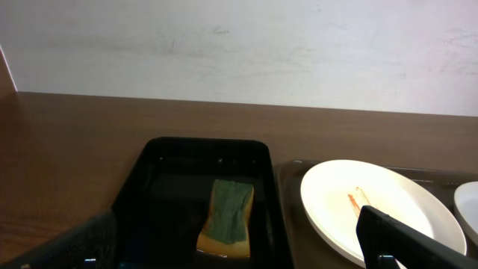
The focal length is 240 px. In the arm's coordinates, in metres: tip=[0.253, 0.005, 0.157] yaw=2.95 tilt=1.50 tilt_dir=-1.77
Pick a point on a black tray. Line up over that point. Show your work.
Black tray: at (145, 238)
Where the gripper would land: below the image
Offset right in the image ≈ -0.096 m
Offset up in the image ≈ 0.113 m
Image right, in the arm's axes = (cos(yaw), sin(yaw)) = (cos(2.95), sin(2.95)) = (-0.982, 0.190)
Image up, in the arm's axes = (-sin(yaw), cos(yaw)) = (-0.190, -0.982)
Move = offset right × image right + offset up × image up = -0.096 × (-0.982, 0.190) + 0.113 × (-0.190, -0.982) = (0.073, -0.129) m
Target = tip + move = (0.253, 0.005) + (0.073, -0.129) = (0.326, -0.124) m
Distance to move = √(0.073² + (-0.129)²) = 0.148 m
Lined up already (within 0.02 m)? 0.148 ≥ 0.02, so no
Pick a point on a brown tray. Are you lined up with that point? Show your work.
Brown tray: at (314, 255)
Where the gripper would land: below the image
Offset right in the image ≈ 0.096 m
Offset up in the image ≈ 0.102 m
Image right, in the arm's axes = (cos(yaw), sin(yaw)) = (cos(2.95), sin(2.95)) = (-0.982, 0.190)
Image up, in the arm's axes = (-sin(yaw), cos(yaw)) = (-0.190, -0.982)
Move = offset right × image right + offset up × image up = 0.096 × (-0.982, 0.190) + 0.102 × (-0.190, -0.982) = (-0.114, -0.082) m
Target = tip + move = (0.253, 0.005) + (-0.114, -0.082) = (0.139, -0.077) m
Distance to move = √((-0.114)² + (-0.082)²) = 0.140 m
Lined up (within 0.02 m)? 0.140 ≥ 0.02, so no
